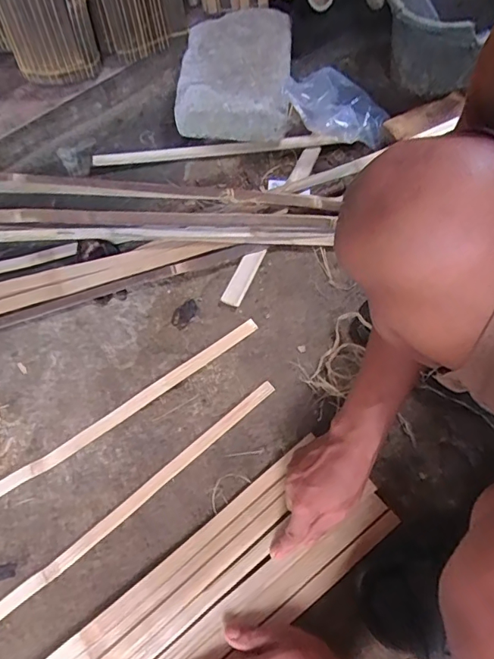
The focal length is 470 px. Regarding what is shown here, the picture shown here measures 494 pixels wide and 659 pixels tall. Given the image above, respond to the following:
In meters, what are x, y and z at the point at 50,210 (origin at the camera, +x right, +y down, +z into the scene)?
(-0.305, -0.185, 0.730)

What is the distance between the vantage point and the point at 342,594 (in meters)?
0.54

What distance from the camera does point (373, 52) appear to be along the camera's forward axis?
95.9 cm

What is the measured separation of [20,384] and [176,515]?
28.6 cm

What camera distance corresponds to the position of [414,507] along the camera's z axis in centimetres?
59.0

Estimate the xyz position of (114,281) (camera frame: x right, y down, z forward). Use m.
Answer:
(-0.204, -0.074, 0.722)

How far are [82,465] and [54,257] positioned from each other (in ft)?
1.11

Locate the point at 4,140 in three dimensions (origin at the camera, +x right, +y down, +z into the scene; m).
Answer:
(-0.427, -0.333, 0.830)

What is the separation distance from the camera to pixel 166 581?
54.4 centimetres

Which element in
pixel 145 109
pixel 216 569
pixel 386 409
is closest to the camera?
pixel 386 409

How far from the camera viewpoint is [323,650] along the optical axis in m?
0.47

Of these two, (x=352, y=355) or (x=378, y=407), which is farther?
(x=352, y=355)

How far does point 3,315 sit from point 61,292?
9.0cm

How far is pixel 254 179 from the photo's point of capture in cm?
85.6

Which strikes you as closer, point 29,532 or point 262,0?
point 29,532

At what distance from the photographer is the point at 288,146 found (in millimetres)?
874

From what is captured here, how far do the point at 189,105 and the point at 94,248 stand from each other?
0.995 feet

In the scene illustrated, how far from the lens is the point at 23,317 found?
700 mm

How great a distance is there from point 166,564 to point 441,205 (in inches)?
19.59

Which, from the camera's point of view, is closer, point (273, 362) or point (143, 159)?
point (273, 362)

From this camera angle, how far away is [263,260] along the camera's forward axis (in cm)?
75.1

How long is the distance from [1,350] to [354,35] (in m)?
0.94

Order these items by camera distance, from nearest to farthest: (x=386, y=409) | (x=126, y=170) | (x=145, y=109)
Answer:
(x=386, y=409), (x=126, y=170), (x=145, y=109)
